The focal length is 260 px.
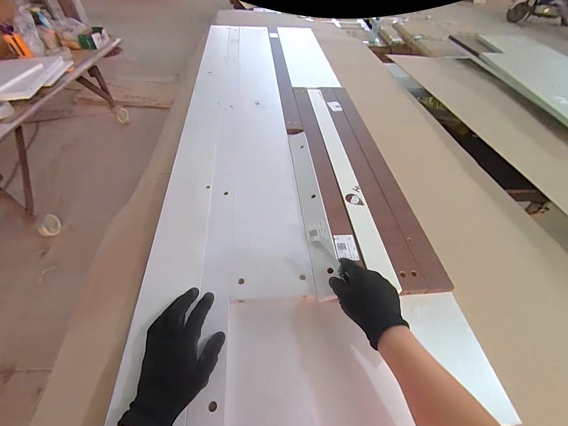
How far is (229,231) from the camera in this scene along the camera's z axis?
1.756 ft

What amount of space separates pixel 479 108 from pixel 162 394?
170.4 cm

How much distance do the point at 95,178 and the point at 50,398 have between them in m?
1.554

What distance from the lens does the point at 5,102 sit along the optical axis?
4.270 feet

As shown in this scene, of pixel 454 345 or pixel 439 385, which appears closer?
pixel 439 385

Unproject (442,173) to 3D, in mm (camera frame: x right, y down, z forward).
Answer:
(520, -131, 859)

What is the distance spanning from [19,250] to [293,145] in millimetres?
1702

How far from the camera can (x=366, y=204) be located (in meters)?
0.593

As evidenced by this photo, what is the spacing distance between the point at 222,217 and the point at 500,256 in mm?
738

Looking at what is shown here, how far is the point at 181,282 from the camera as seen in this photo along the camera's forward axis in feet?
1.467

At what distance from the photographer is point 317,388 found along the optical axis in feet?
1.266

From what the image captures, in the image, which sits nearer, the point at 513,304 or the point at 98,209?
the point at 513,304

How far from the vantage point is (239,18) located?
148.2 centimetres

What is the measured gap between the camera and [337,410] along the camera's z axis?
0.368 meters

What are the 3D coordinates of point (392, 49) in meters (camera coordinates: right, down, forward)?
(0.953, -1.431, 2.288)

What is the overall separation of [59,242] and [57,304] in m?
0.369

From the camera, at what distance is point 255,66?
1047mm

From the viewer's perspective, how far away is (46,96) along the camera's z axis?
4.544ft

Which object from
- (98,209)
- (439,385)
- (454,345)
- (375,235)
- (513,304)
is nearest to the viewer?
(439,385)

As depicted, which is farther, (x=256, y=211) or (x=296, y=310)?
(x=256, y=211)

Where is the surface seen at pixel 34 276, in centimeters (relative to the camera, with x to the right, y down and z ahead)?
(-131.3, 33.5, 137.6)

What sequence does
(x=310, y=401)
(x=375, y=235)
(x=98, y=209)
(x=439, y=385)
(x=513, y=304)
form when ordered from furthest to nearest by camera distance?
1. (x=98, y=209)
2. (x=513, y=304)
3. (x=375, y=235)
4. (x=310, y=401)
5. (x=439, y=385)

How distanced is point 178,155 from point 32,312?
1338 mm
